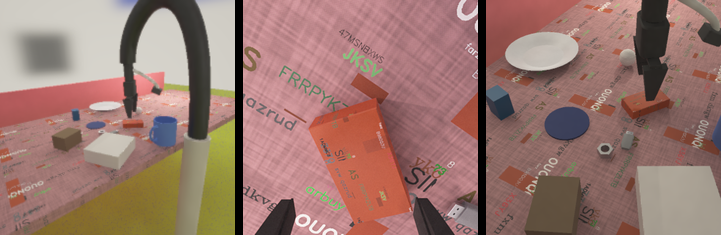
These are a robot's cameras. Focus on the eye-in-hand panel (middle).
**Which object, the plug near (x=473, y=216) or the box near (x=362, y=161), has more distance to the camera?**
the plug

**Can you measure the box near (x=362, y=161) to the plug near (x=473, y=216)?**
4.5 inches

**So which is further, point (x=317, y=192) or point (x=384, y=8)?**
point (x=317, y=192)

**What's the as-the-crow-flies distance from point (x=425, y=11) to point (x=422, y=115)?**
2.8 inches

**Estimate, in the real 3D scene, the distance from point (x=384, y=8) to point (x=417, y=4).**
0.8 inches

